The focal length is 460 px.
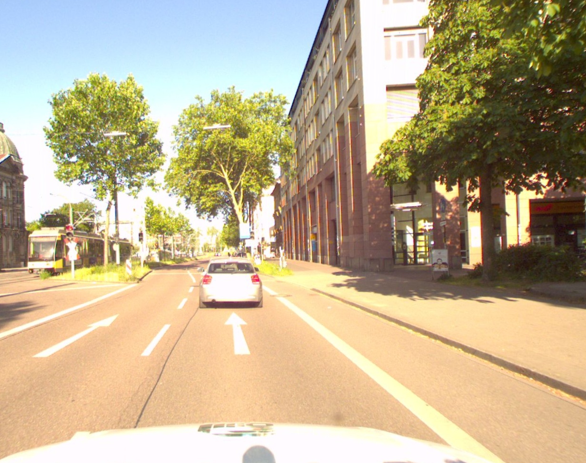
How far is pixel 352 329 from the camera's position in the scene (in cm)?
933

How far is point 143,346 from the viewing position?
23.8 feet

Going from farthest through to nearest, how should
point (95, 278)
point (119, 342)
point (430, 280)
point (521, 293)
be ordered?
point (95, 278), point (430, 280), point (521, 293), point (119, 342)

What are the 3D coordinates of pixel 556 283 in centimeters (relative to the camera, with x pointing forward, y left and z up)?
(1426, -732, -149)

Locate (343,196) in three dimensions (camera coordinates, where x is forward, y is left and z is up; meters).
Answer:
(34.72, -3.43, 2.50)

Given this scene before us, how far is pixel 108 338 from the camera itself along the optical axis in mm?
7945

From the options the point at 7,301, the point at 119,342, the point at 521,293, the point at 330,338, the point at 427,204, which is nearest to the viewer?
the point at 119,342

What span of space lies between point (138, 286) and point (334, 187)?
2326 cm

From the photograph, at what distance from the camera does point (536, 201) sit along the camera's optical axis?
30.7 m

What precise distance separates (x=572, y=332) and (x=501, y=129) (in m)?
7.25

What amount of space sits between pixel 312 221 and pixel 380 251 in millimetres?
22738

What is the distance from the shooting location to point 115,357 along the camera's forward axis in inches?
255

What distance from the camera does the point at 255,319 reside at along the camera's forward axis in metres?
10.6

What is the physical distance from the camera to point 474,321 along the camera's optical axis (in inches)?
367

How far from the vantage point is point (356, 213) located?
3098cm

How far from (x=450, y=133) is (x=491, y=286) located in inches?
200

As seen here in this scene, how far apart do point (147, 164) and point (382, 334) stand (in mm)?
24231

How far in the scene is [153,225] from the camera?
5648 cm

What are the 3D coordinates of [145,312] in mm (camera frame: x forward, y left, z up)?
(11550, 3881, -2099)

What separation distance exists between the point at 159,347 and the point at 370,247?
2098cm

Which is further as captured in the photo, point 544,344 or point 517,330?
point 517,330

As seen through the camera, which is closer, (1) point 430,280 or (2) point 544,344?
(2) point 544,344

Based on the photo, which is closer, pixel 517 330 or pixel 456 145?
pixel 517 330
